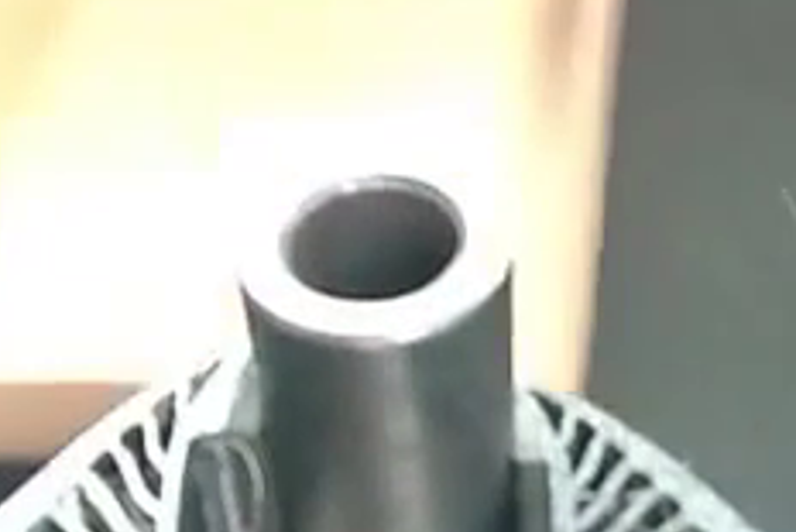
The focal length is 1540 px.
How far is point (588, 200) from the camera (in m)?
0.334
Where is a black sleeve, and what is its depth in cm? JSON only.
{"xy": [375, 379], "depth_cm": 10.2}
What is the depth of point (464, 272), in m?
0.103
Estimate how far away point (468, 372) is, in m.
0.106
